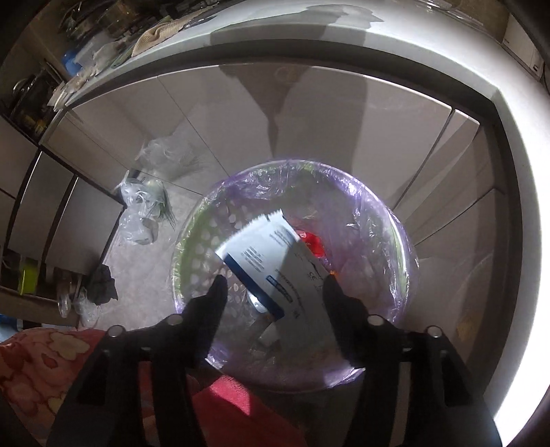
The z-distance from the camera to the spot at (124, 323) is 38.6 inches.
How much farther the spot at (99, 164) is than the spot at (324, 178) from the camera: 30.3 inches.
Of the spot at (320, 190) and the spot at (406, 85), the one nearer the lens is the spot at (406, 85).
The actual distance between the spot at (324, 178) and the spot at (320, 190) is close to 0.7 inches.
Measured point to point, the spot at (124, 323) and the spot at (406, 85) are 60.8 inches apart.
